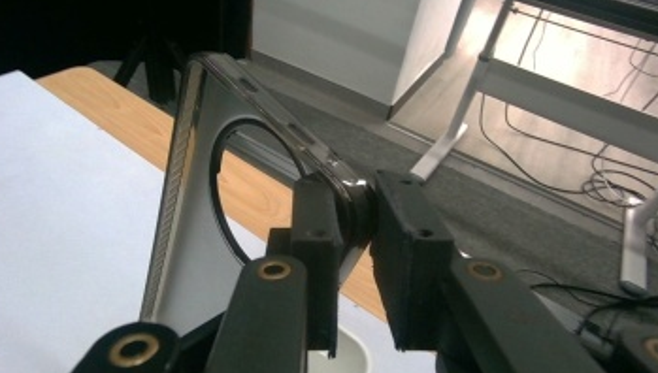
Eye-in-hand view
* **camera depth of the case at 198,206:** 16.1 cm.
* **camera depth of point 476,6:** 314.5 cm.
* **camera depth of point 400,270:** 7.9 cm.
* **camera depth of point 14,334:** 32.5 cm.
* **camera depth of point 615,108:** 143.1 cm.
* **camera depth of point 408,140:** 174.4 cm.
